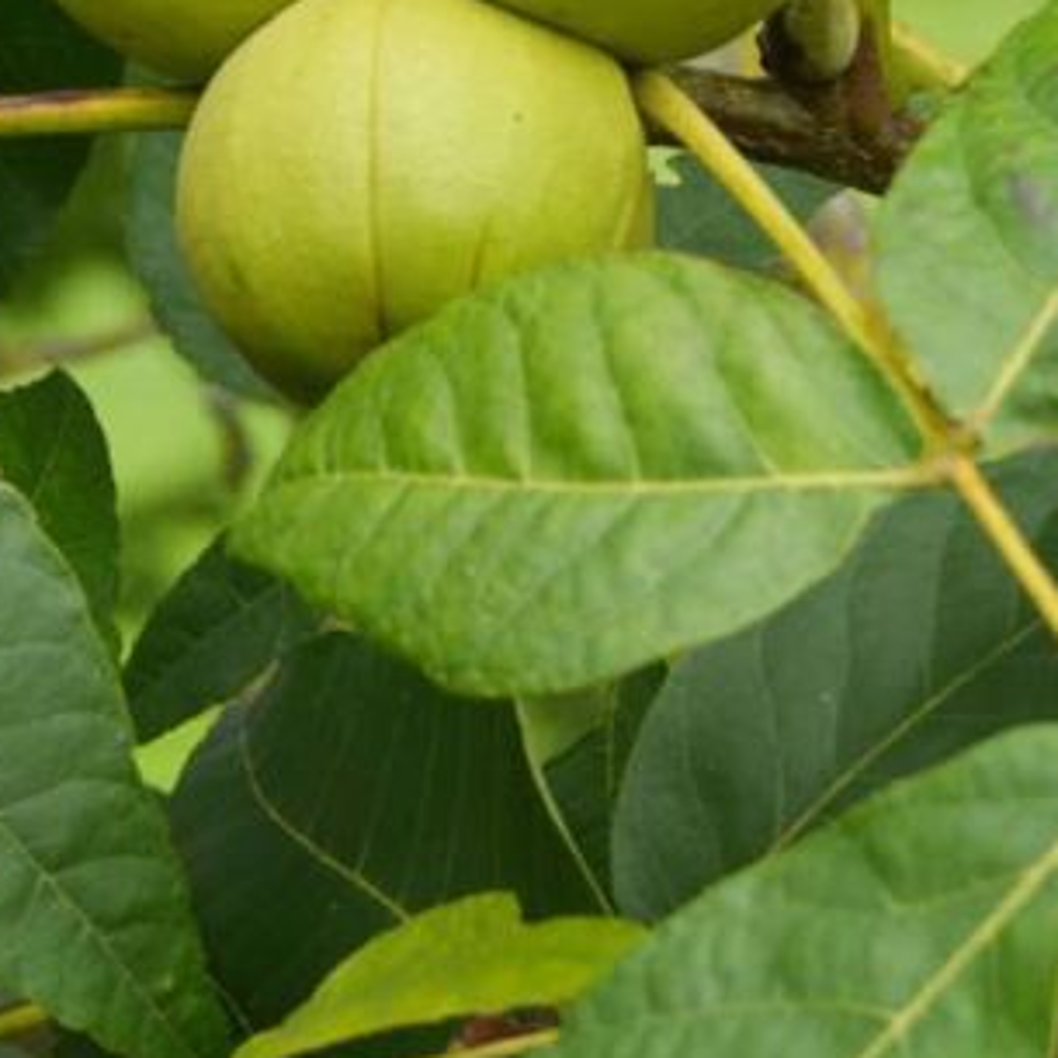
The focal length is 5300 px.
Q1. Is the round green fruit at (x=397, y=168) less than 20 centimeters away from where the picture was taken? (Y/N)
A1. N

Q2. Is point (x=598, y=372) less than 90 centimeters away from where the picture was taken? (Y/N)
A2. Y

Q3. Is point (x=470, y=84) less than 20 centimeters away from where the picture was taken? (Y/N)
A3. N

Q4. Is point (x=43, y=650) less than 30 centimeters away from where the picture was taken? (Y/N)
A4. N

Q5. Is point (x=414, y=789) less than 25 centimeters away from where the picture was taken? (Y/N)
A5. N

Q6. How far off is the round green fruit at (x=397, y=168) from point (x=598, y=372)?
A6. ~3.1 centimeters

